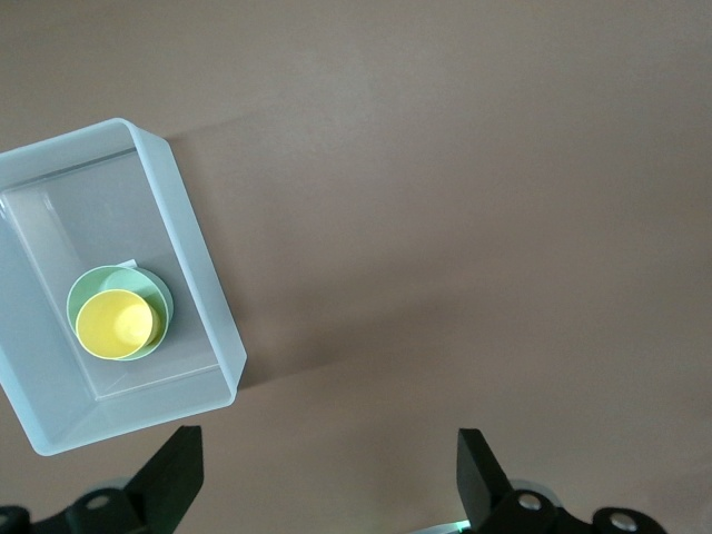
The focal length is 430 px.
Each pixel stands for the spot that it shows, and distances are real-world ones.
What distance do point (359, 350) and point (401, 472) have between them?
199 millimetres

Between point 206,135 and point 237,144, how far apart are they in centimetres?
3.8

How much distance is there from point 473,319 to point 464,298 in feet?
0.107

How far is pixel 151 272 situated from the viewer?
21.78 inches

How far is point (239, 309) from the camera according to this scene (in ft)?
1.858

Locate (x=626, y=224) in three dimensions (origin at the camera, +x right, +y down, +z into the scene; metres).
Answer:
(0.345, -0.062, 0.552)

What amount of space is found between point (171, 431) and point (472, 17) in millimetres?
660

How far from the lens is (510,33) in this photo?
49.9 centimetres

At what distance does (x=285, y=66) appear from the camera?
502 mm

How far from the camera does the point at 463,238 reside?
1.809ft

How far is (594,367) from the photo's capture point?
0.595 metres

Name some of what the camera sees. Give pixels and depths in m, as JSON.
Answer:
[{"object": "cup", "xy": [115, 323], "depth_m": 0.484}, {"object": "bowl", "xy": [101, 277], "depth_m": 0.548}]

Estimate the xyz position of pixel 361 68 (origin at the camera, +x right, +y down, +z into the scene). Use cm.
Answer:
(0.2, -23.9, 50.4)

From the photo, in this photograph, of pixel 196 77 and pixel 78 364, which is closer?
pixel 196 77

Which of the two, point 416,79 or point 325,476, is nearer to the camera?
point 416,79

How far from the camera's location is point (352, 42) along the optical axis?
1.632ft

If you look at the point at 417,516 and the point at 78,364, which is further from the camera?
the point at 417,516

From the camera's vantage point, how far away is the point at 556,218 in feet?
1.799
